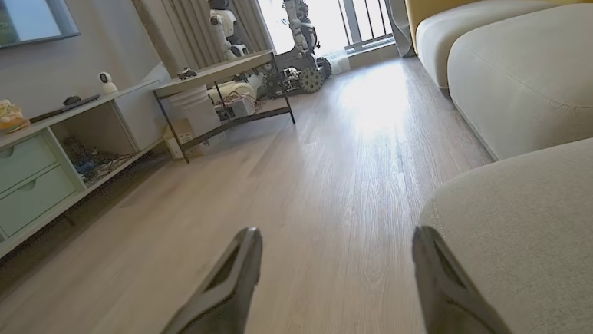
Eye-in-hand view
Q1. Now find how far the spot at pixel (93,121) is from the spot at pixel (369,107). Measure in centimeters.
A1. about 158.8 centimeters

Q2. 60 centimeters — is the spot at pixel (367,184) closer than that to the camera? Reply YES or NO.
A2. NO

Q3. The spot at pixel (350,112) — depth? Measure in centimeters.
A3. about 227.4 centimeters

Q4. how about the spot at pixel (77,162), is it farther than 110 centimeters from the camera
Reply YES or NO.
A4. YES

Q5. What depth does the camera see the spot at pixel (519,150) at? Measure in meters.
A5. about 0.778 meters

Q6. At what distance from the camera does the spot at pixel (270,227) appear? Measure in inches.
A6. about 50.8 inches

